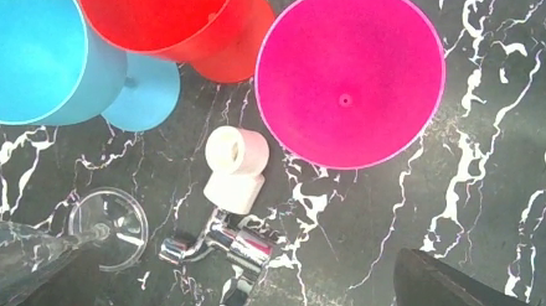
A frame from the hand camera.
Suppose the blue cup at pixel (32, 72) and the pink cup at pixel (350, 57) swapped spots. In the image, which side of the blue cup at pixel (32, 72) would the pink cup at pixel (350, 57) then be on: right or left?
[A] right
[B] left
[B]

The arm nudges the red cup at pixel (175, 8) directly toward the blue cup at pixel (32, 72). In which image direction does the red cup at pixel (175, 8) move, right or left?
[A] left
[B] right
[A]

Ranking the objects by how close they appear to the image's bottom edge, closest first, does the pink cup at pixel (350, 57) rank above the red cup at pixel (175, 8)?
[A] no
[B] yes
[B]

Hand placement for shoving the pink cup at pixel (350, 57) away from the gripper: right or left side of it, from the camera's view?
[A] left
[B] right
[A]

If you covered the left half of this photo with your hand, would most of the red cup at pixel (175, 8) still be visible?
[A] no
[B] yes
[A]

